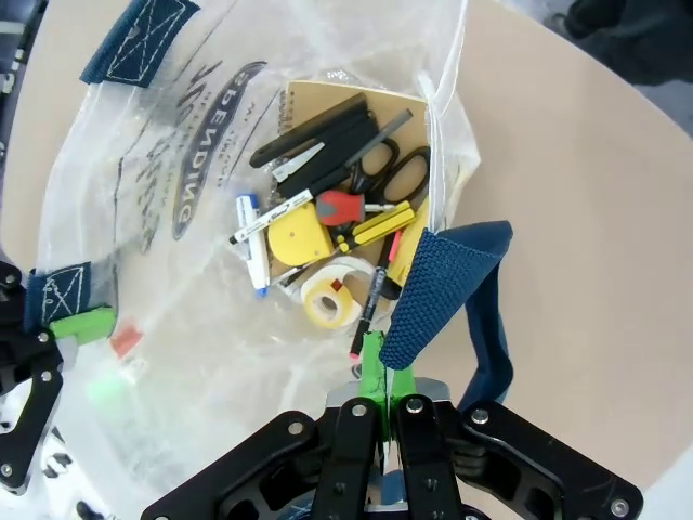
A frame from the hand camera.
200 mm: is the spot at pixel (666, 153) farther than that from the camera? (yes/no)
yes
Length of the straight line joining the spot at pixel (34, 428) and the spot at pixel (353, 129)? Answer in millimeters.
328 mm
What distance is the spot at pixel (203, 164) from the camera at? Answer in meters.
0.39 m
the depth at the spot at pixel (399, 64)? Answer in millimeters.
355 mm
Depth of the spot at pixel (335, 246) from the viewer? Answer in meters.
0.38 m
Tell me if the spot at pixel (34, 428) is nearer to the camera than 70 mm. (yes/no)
no
